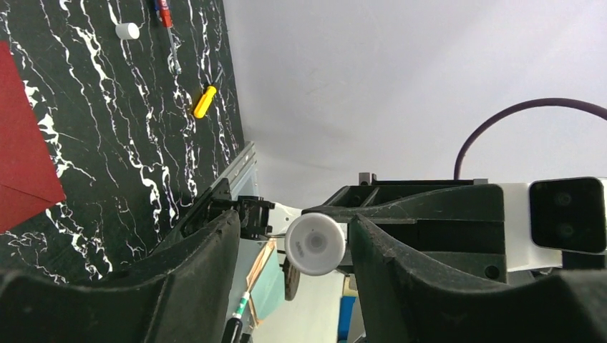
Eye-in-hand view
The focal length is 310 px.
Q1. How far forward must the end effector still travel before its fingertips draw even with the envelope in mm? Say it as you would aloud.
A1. one hundred seven millimetres

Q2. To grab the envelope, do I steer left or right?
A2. left

